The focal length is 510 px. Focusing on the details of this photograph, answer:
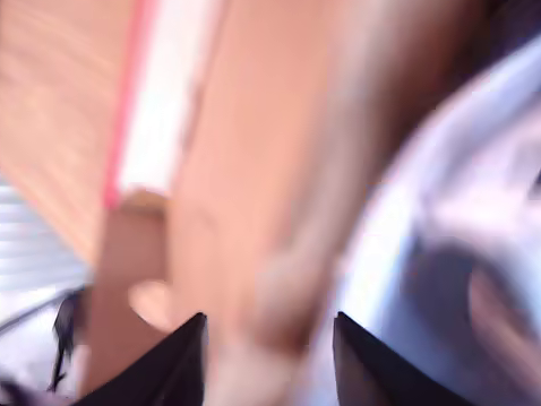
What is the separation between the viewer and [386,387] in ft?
0.301

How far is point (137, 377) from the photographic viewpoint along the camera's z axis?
94 millimetres

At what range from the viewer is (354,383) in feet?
0.354

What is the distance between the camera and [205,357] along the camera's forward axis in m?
0.123

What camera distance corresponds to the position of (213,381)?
199mm

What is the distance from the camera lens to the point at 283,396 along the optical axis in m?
0.222

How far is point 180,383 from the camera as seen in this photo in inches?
3.97

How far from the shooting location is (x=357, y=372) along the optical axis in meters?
0.106

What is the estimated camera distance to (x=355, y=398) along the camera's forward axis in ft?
0.355
